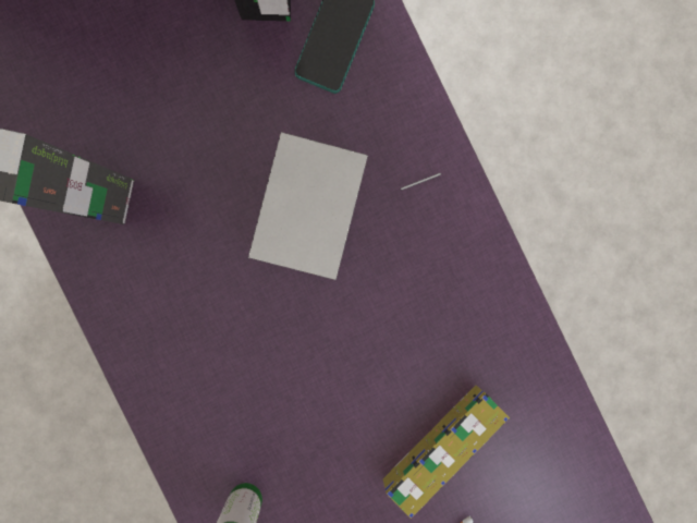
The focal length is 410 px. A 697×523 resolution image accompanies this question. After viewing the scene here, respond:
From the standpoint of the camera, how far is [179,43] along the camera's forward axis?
58.6cm

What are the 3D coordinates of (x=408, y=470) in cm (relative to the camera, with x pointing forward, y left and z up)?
(55.7, -8.2, -28.3)

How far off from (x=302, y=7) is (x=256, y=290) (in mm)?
414

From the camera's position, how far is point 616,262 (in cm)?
136.4

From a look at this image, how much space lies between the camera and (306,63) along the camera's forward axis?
0.58m

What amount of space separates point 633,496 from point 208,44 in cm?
90.5

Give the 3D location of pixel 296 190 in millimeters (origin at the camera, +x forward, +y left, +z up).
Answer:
(514, 65, 89)

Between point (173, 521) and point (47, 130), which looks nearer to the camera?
point (47, 130)

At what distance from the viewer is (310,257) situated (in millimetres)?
515

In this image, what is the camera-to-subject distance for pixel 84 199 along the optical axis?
0.48 metres

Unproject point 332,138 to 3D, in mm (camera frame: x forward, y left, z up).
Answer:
(593, 23, 177)

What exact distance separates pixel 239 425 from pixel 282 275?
22.3cm

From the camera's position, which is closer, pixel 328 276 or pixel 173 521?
pixel 328 276

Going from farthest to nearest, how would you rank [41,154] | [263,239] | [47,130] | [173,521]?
[173,521] → [47,130] → [263,239] → [41,154]

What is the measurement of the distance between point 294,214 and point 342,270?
12.2 cm

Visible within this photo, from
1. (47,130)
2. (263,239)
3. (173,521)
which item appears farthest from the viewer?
(173,521)

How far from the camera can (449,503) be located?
0.60 m

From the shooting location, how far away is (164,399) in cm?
58.3

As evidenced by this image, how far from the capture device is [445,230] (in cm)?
59.9

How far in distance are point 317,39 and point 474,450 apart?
613 millimetres

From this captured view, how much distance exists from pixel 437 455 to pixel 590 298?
41.89 inches

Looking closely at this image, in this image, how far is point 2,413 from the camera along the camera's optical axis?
1290mm

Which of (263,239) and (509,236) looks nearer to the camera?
(263,239)
